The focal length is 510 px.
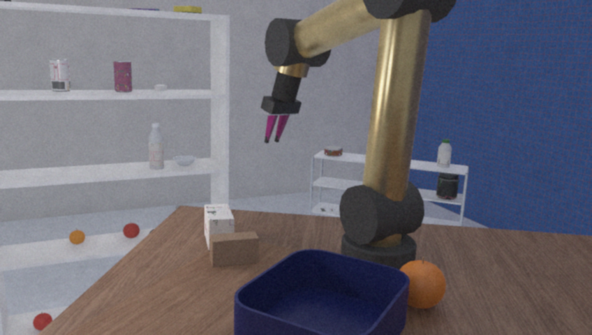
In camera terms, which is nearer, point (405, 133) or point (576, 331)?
point (576, 331)

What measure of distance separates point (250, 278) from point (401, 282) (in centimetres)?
26.2

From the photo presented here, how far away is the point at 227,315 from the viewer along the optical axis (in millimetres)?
749

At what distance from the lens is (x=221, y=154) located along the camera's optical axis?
2157 millimetres

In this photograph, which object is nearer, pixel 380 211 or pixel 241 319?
pixel 241 319

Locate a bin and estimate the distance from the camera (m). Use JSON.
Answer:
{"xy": [322, 297], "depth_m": 0.806}

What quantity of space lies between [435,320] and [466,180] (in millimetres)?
1431

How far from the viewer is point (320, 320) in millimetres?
738

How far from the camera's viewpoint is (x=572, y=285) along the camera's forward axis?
35.11 inches

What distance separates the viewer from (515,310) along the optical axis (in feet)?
2.622

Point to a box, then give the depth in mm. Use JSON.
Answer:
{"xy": [218, 220], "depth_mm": 960}

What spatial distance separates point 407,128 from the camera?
0.883m

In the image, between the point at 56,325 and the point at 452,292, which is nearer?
the point at 56,325

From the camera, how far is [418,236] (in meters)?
1.096

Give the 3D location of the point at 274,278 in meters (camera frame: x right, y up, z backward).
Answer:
(-0.032, -0.168, -0.763)

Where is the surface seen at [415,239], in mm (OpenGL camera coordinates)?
(257, -153, -1083)

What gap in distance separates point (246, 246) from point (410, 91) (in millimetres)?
397

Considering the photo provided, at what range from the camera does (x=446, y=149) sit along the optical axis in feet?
7.084

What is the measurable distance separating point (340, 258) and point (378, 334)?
20.0 cm
